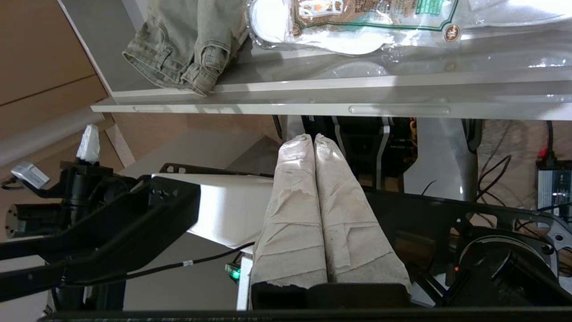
- Tell me the distance from the viewpoint to the spot at <115, 185>.
A) 31.1 centimetres B) 59.5 centimetres C) 16.3 centimetres D) 8.5 centimetres
- B) 59.5 centimetres
- how far away is the spot at <148, 213> from the camera in this shot
A) 57.6 centimetres B) 16.0 centimetres C) 30.4 centimetres D) 109.0 centimetres
- C) 30.4 centimetres
- The spot at <543, 251> and the spot at <337, 120>: which of them is farther from the lens?
A) the spot at <543, 251> B) the spot at <337, 120>
- B) the spot at <337, 120>
- How much distance separates the camera from the spot at <469, 258>?
A) 35.1 centimetres B) 58.7 centimetres C) 20.9 centimetres D) 12.5 centimetres
- A) 35.1 centimetres
